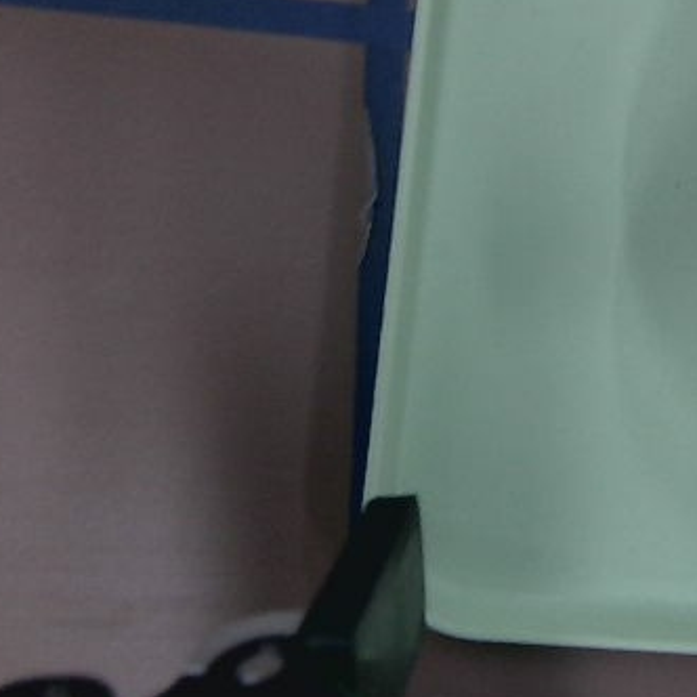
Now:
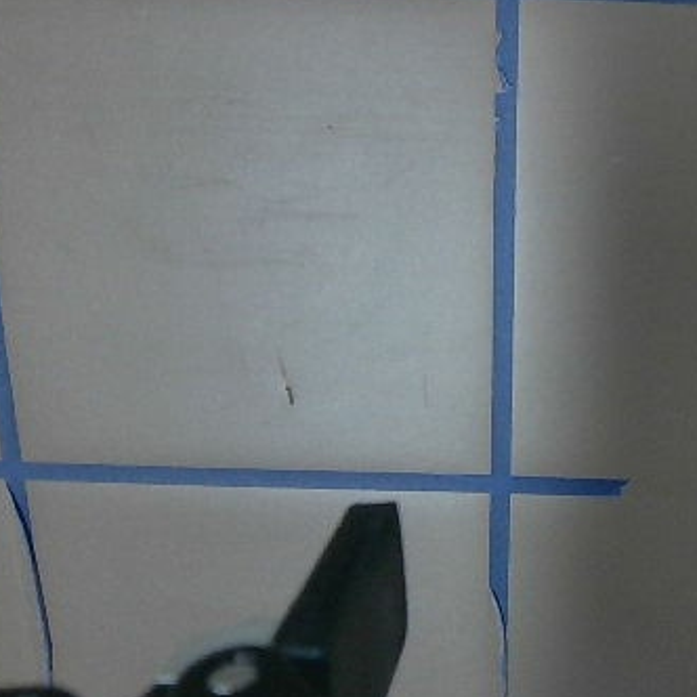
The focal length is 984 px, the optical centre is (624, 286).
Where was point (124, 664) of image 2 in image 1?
out of view
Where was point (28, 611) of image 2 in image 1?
out of view
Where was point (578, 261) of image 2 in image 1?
out of view
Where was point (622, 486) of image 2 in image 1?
out of view
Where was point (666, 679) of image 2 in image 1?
out of view
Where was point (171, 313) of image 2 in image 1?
out of view
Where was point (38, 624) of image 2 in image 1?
out of view
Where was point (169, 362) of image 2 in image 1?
out of view
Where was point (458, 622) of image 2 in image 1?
out of view
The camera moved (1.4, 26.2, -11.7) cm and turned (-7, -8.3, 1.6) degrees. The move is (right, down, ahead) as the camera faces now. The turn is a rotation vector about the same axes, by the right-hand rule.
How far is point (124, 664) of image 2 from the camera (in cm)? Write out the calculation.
In image 1: out of view, so can't triangulate
Depth by eye ≈ 51.6 cm
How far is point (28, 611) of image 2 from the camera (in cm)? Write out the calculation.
In image 1: out of view, so can't triangulate
Depth by eye ≈ 50.6 cm
